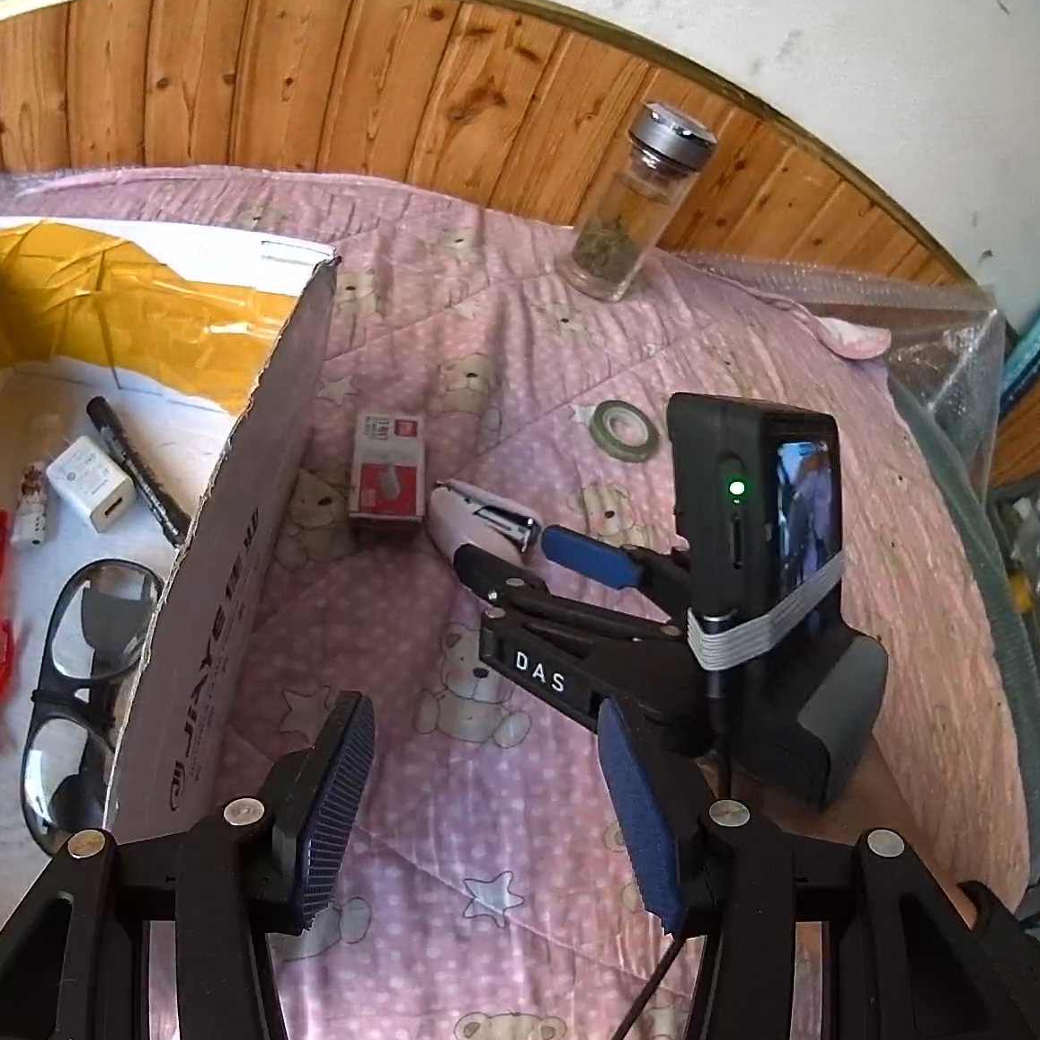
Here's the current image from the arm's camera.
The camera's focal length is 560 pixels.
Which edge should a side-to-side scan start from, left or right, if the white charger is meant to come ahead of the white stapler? left
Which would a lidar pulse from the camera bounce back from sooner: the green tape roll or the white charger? the white charger
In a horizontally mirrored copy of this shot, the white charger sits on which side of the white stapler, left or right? right
